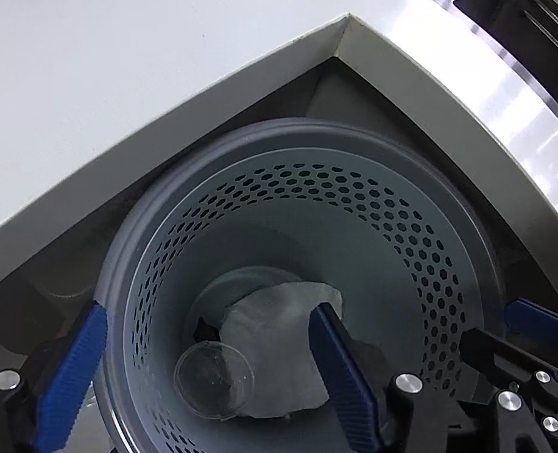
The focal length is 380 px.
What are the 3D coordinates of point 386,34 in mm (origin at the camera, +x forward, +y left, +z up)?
(197, -69, 112)

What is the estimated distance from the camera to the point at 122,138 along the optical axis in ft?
0.440

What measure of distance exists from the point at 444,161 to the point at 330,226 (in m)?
0.132

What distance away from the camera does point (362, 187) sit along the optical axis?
0.925 feet

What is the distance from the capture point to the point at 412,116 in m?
0.219

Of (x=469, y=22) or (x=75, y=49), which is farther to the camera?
(x=469, y=22)

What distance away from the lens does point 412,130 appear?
241mm

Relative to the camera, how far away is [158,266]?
0.235 metres

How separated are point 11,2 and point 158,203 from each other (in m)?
0.163

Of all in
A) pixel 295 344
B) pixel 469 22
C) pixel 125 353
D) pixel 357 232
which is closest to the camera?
pixel 125 353

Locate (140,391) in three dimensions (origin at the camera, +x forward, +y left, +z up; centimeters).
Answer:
(18.9, 7.6, -9.6)

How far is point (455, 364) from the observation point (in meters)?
0.247

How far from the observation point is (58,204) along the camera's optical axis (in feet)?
0.427

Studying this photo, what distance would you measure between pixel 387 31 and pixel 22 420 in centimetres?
24.5

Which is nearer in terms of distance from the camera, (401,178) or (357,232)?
(401,178)

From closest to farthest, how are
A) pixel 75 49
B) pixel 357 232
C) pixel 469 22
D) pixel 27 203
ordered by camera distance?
pixel 27 203 < pixel 75 49 < pixel 469 22 < pixel 357 232

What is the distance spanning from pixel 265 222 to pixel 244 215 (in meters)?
0.031

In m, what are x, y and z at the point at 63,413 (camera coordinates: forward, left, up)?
(0.071, 0.050, -0.047)

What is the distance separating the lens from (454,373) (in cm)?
24.4

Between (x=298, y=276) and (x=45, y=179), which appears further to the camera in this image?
(x=298, y=276)

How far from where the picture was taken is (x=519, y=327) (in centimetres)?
17.2

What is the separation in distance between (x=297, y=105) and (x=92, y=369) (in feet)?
0.760

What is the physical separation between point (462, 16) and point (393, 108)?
108mm
